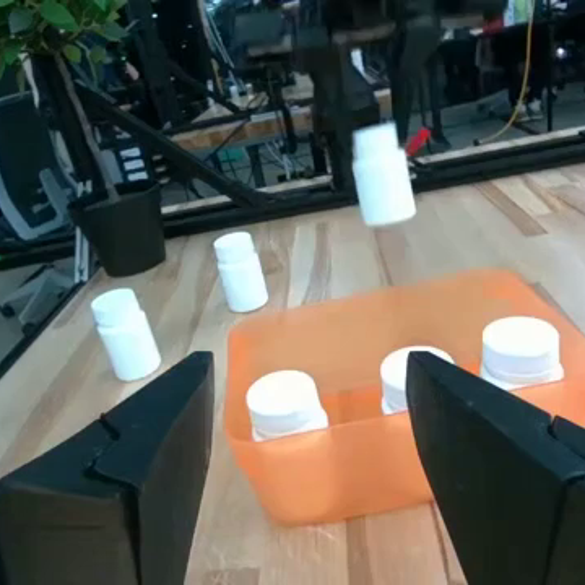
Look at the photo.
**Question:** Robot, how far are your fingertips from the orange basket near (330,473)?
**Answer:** 16.2 cm

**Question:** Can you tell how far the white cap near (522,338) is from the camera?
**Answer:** 26.1 cm

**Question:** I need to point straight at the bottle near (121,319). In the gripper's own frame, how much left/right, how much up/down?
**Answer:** 13.4 cm to the left; 11.6 cm down

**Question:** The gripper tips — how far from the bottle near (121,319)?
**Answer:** 34.5 cm

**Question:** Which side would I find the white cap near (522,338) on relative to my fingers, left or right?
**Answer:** right

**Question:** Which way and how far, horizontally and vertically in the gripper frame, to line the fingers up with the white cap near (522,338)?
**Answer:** 11.3 cm to the right; 5.8 cm down

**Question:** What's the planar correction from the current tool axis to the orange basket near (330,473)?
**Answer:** 1.7 cm to the right; 11.6 cm down

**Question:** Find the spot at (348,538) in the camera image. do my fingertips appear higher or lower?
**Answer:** higher

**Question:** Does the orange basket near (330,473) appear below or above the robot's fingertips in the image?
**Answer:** below

